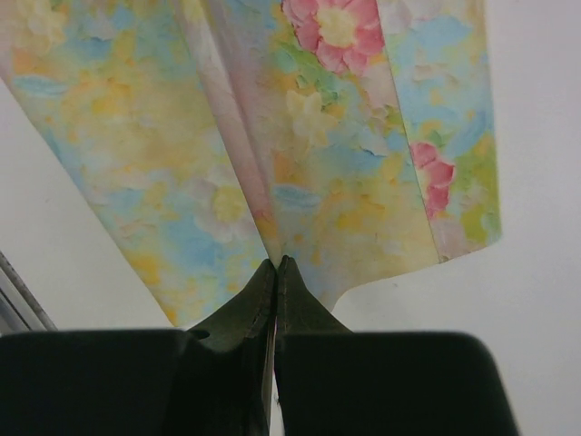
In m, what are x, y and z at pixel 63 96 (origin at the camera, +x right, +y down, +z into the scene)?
(-0.110, -0.059, 0.170)

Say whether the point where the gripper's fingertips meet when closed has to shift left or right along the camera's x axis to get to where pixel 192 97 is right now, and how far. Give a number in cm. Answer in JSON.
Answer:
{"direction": "left", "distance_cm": 4.3}

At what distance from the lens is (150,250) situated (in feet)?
0.674

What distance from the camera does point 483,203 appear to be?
8.15 inches

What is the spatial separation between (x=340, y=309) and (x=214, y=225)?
10.6 centimetres

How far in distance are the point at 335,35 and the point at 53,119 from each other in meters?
0.143

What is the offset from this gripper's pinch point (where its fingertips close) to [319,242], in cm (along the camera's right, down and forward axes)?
(2.1, -0.7, 5.8)

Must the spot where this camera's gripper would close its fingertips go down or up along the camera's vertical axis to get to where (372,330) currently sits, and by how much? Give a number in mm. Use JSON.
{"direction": "down", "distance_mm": 58}

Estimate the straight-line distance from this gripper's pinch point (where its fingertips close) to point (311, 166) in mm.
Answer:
65

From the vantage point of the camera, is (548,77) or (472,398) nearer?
(472,398)

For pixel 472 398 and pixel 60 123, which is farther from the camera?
pixel 60 123

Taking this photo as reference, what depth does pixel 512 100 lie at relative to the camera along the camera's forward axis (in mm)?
199

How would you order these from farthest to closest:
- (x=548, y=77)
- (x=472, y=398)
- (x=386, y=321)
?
(x=386, y=321), (x=548, y=77), (x=472, y=398)

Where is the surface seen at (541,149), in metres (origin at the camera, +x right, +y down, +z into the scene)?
(0.147, -0.042, 0.209)

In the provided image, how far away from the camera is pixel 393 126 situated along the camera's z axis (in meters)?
0.186

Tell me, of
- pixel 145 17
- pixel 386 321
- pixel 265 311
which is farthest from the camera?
pixel 386 321

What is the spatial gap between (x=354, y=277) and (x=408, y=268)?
0.034 m

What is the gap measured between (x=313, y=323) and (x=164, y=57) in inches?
5.67

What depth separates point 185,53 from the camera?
165 mm

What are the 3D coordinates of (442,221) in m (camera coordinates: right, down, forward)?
(0.088, 0.000, 0.210)

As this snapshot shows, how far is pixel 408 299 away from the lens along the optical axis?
24.5 cm

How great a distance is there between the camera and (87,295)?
239 mm

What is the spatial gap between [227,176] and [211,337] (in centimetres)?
12.8

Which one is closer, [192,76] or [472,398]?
[472,398]

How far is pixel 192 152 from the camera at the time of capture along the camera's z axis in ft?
0.603

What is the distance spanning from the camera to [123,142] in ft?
0.590

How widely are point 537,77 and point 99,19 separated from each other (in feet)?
0.734
